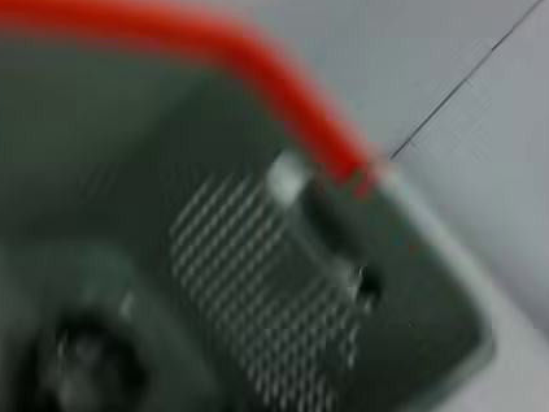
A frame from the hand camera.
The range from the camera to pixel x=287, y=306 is 0.52 m.
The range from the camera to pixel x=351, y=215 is 0.49 m.
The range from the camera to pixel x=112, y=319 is 0.52 m.
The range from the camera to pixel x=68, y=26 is 0.39 m.
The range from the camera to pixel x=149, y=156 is 0.51 m.
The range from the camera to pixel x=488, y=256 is 0.96 m.
